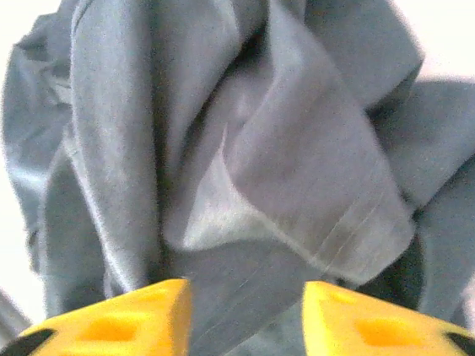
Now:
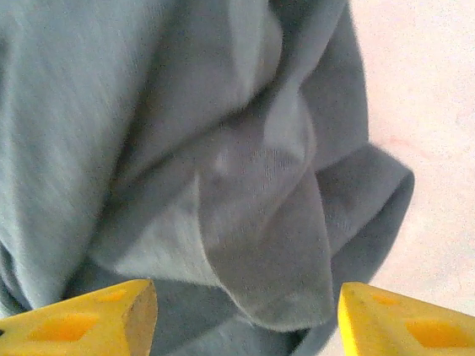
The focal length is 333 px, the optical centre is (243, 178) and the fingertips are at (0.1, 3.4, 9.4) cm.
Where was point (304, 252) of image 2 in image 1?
[352, 171]
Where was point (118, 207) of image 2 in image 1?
[174, 183]
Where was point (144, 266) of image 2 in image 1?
[202, 228]
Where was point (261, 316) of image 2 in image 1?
[327, 257]
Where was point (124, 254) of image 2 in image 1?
[186, 223]
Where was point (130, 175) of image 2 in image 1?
[172, 149]
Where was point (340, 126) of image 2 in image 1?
[375, 56]
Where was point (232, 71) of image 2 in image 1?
[215, 14]
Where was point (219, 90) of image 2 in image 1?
[213, 38]
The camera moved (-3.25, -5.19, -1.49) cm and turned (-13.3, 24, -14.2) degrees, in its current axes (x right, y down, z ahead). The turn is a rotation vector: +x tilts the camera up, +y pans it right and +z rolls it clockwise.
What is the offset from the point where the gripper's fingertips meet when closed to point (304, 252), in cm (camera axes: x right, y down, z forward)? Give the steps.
In image 1: (352, 171)
Lens distortion: small
Without the rotation = (352, 171) rotated by (13.3, -24, 14.2) degrees = (219, 103)
Shift in y = 103 - 252 = -149 px
Pixels from centre = 103 - 178 = -75 px
Depth = (focal length · move down - pixels from centre · move ahead) / shift = (333 · (-5.19) - (-75) · (-1.49)) / (-149) = (-1728.27 - 111.75) / (-149) = -1840.02 / (-149) = 12.3 cm
Right of the camera = (x - centre x) · depth / focal length = (304 - 243) · 12.3 / 333 = 2.3 cm
Down from the camera = (y - centre y) · depth / focal length = (252 - 178) · 12.3 / 333 = 2.7 cm
From the fingertips = (right, down, depth) - fingertips = (2.3, 2.7, 12.3) - (0.1, 3.4, 9.4) = (2.2, -0.7, 2.9) cm
Between the fingers? no
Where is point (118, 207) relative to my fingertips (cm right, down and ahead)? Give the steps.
In image 1: (174, 183)
Lens distortion: small
Without the rotation = (174, 183) rotated by (13.3, -24, 14.2) degrees = (11, 55)
Shift in y = 55 - 207 = -152 px
Pixels from centre = 55 - 178 = -123 px
Depth = (focal length · move down - pixels from centre · move ahead) / shift = (333 · (-5.19) - (-123) · (-1.49)) / (-152) = (-1728.27 - 183.27) / (-152) = -1911.54 / (-152) = 12.6 cm
Right of the camera = (x - centre x) · depth / focal length = (118 - 243) · 12.6 / 333 = -4.7 cm
Down from the camera = (y - centre y) · depth / focal length = (207 - 178) · 12.6 / 333 = 1.1 cm
From the fingertips = (right, down, depth) - fingertips = (-4.7, 1.1, 12.6) - (0.1, 3.4, 9.4) = (-4.8, -2.3, 3.2) cm
Between the fingers? no
